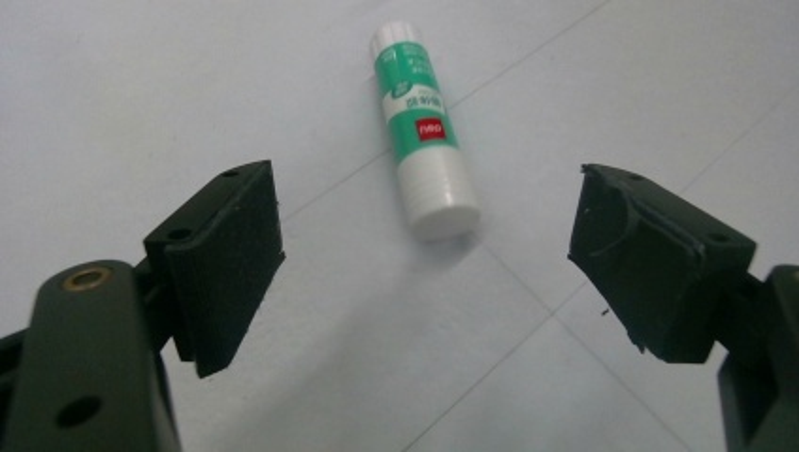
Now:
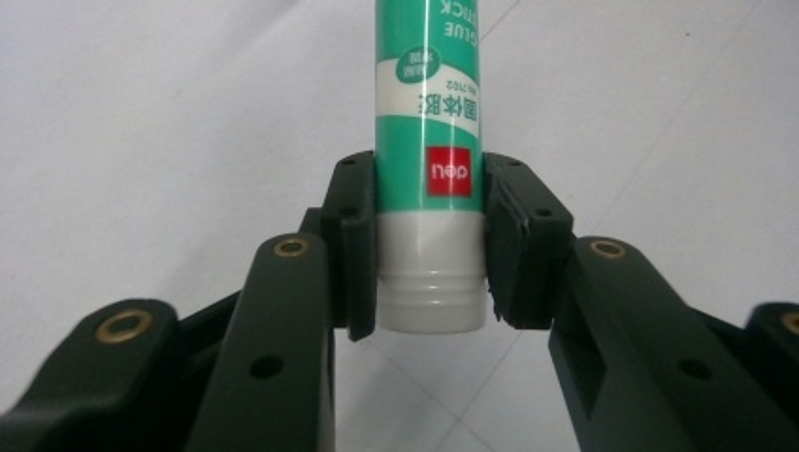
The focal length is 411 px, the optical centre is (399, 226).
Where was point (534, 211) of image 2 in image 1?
on the gripper
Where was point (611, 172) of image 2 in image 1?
[727, 120]
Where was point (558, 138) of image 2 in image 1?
[669, 87]
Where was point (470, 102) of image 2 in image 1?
moved
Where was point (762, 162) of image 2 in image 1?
out of view
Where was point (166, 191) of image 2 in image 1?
[301, 90]
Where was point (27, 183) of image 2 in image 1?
[196, 75]
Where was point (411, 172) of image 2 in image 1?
moved
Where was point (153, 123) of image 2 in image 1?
[301, 43]
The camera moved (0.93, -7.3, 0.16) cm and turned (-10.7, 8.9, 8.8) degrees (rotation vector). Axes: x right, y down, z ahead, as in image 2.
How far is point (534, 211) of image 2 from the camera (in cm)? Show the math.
Match in image 1: it moves with the camera, so can't triangulate
Depth by eye ~ 7.2 cm
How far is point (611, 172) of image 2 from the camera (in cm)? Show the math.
Match in image 1: (727, 120)
Lens distortion: small
With the camera's turn undone = (727, 120) rotated by (10.7, -8.9, -8.8) degrees = (629, 5)
Shift in y = 5 - 172 = -167 px
Pixels from centre = 5 - 226 = -221 px
Depth = (focal length * move down - pixels from centre * move ahead) / shift = (411 * (-7.3) - (-221) * 0.16) / (-167) = (-3000.3 - (-35.36)) / (-167) = -2964.94 / (-167) = 17.8 cm
